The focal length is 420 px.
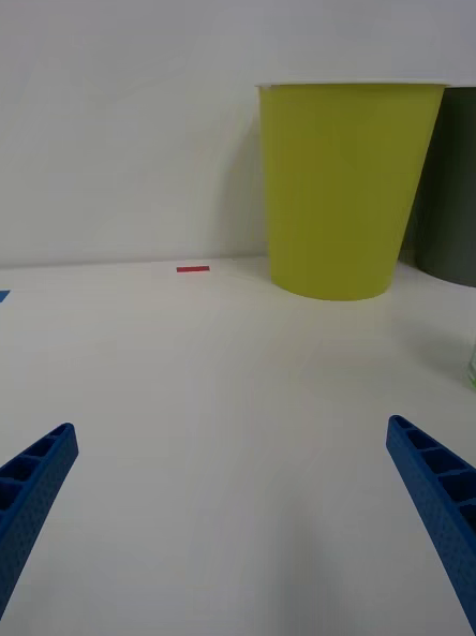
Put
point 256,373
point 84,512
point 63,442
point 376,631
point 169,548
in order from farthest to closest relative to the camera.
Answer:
point 256,373, point 84,512, point 169,548, point 376,631, point 63,442

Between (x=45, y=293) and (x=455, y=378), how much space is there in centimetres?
46.3

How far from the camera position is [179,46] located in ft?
1.64

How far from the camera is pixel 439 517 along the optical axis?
4.29 inches

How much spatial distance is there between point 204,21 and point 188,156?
15.4 cm

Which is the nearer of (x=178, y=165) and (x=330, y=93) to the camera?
(x=330, y=93)

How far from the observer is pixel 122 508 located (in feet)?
0.81

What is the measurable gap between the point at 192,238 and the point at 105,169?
14.8cm

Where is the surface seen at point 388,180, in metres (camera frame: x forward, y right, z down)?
(0.423, 0.152, -0.139)

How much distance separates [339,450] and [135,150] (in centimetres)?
45.2

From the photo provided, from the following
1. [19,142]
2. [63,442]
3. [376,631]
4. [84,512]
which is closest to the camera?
[63,442]

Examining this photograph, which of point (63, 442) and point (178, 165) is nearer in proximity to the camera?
point (63, 442)

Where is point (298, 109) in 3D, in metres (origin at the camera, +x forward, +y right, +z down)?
(0.398, 0.058, -0.199)

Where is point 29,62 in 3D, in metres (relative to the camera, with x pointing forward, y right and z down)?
(0.489, -0.247, -0.303)

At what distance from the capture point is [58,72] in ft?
1.63

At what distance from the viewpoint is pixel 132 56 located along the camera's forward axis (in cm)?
49.8

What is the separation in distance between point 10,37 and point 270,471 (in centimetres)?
54.9

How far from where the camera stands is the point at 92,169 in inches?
21.72

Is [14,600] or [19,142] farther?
[19,142]

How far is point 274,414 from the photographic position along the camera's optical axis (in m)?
0.32

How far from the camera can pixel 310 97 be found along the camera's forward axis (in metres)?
0.39

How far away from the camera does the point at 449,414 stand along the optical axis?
0.32m

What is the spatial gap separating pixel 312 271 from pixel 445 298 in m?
0.17
